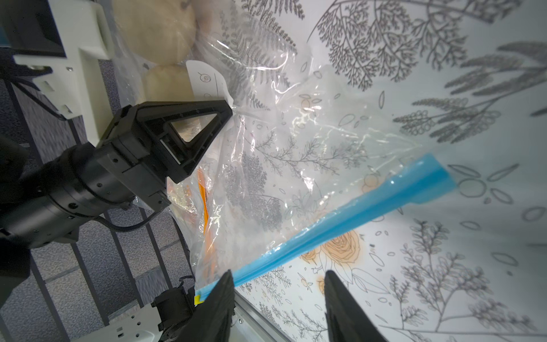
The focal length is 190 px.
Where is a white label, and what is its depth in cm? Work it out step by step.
Location: (208, 82)
Opposite edges: (192, 89), (224, 79)
Apparent size = √((224 - 192)² + (89 - 79)²) = 34 px
Physical size ≈ 3.3 cm
Distance from the camera = focal length × physical size / apparent size = 190 × 3.3 / 34 = 18.4 cm
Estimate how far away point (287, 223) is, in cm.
18.5
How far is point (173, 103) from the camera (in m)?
0.177
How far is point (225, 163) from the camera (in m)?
0.256
